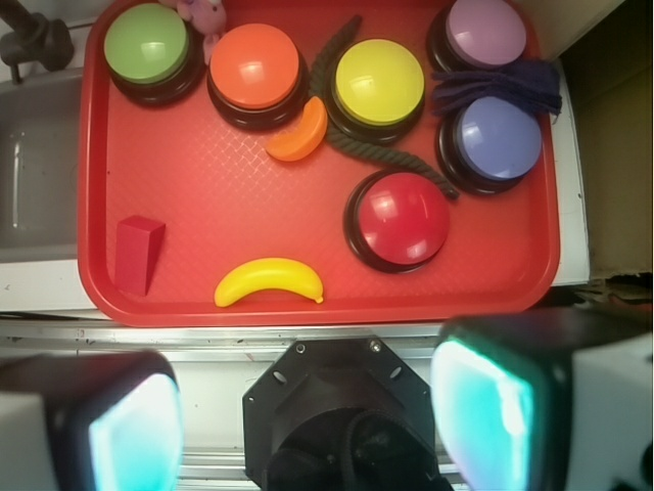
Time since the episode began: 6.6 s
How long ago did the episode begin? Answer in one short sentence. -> The episode began 6.6 s ago.
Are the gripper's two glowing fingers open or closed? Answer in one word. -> Open
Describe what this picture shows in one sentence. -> A red tray holds six round coloured buttons, a toy banana, an orange wedge, a red block, a dark rope, a bundle of navy yarn and a small pink toy, with a gripper in front of it.
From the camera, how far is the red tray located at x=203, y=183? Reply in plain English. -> Somewhere near 0.286 m.
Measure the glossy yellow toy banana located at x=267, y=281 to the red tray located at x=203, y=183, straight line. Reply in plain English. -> Around 0.101 m.
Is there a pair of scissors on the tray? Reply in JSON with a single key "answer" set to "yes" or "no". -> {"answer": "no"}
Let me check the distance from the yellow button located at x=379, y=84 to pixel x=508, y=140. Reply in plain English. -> I get 0.114 m.
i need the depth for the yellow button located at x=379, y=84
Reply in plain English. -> I'd estimate 0.260 m.
